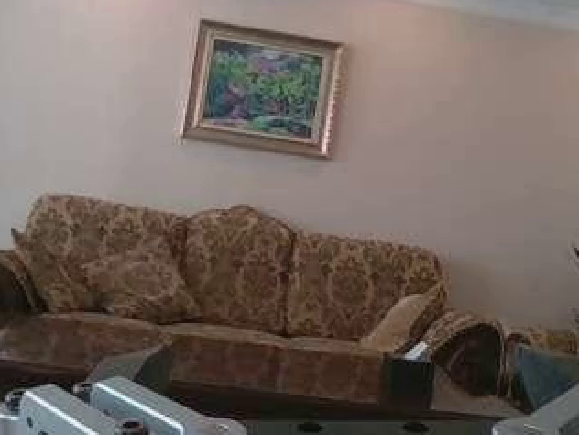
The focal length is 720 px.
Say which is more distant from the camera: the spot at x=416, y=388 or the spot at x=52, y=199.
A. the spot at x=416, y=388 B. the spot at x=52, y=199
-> B
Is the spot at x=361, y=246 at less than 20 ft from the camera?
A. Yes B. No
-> A
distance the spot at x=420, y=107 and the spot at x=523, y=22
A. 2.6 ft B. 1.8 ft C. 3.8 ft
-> A
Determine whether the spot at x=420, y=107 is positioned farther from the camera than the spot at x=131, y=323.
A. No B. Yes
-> B
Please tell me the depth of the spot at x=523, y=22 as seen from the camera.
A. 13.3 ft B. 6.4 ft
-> A
